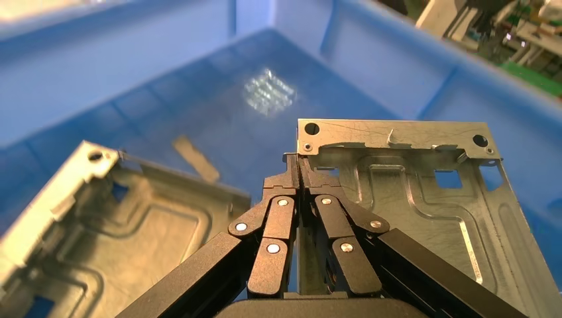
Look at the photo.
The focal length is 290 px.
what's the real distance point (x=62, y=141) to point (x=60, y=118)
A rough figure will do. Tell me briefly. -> The real-world distance between point (x=62, y=141) and point (x=60, y=118) is approximately 2 cm.
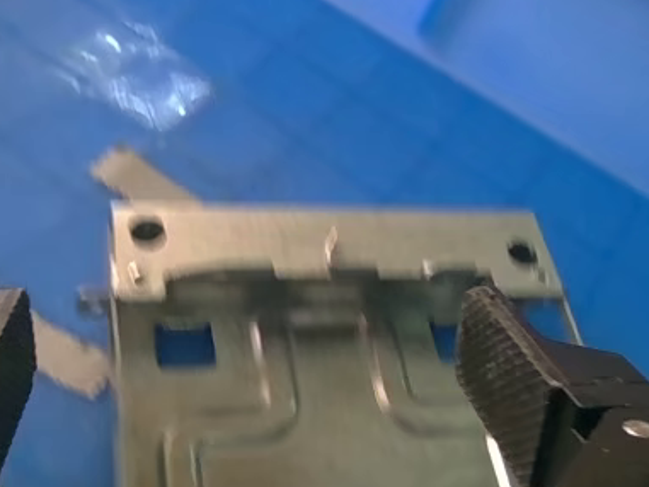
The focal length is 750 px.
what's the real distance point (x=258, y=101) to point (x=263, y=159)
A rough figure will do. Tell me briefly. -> The real-world distance between point (x=258, y=101) and point (x=263, y=159) is approximately 3 cm.
